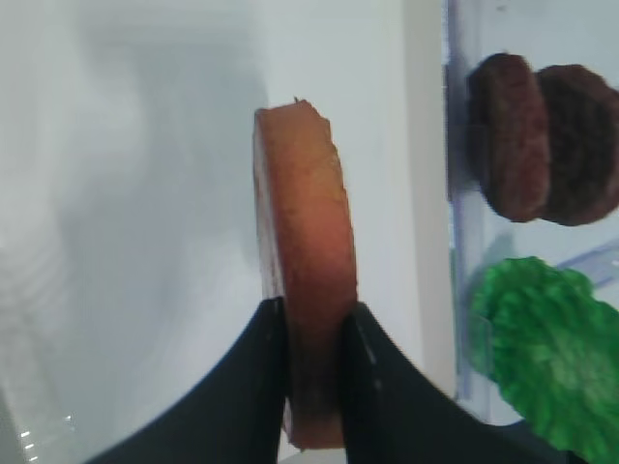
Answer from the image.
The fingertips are 0.135 m off the table.
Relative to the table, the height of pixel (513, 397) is 0.019 m.
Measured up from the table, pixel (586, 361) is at 0.065 m.
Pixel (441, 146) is 0.019 m above the table.
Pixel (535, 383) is 0.034 m above the table.
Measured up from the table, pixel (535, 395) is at 0.034 m.
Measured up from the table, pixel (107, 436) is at 0.000 m.
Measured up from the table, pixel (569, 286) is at 0.054 m.
